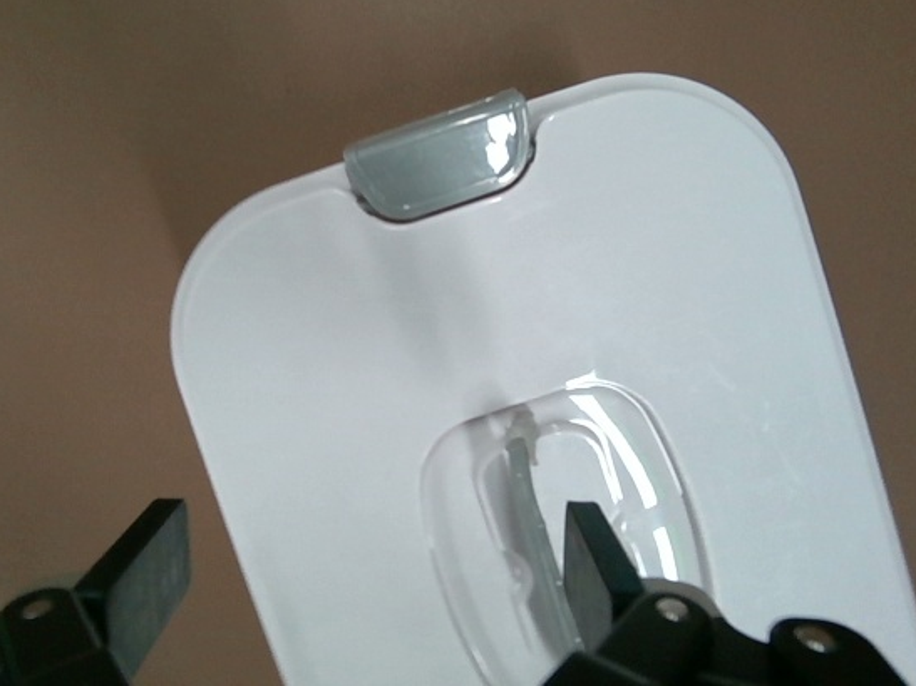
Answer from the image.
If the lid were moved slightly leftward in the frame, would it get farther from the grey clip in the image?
no
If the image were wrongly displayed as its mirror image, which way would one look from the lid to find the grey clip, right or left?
right
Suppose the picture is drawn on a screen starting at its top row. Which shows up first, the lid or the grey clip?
the grey clip
